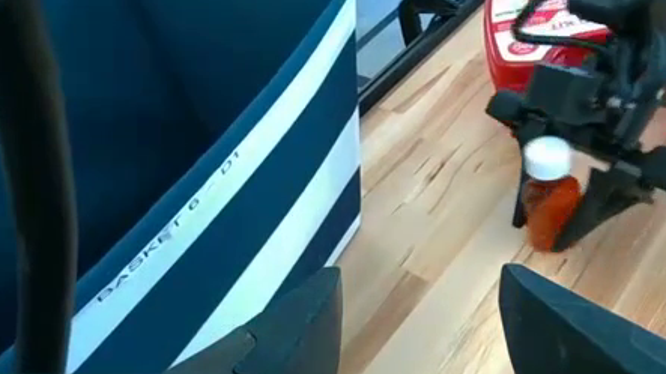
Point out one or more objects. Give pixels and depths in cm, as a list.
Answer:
- small orange-red vial [549, 209]: 38.3 cm

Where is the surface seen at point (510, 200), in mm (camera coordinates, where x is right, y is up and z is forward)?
(173, -13, 459)

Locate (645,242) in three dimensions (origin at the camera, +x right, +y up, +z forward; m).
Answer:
(0.261, -0.046, 0.379)

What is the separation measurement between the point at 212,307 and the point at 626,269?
1.042 feet

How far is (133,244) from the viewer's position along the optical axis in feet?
0.70

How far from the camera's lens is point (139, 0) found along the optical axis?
454 mm

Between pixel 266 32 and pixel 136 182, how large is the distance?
0.21 metres

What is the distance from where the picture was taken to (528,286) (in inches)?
3.43

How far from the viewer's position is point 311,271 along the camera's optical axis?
1.408ft

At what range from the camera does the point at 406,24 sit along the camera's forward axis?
0.76 m

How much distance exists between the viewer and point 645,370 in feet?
0.19

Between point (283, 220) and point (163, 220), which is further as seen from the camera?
point (283, 220)

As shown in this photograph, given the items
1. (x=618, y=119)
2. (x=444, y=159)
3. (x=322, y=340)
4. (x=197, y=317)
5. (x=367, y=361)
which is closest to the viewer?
(x=322, y=340)

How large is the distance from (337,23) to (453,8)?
46.6 centimetres

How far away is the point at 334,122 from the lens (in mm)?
358

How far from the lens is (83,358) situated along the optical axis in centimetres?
21.1

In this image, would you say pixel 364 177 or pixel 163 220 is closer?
pixel 163 220

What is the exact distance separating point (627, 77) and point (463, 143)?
0.742 feet
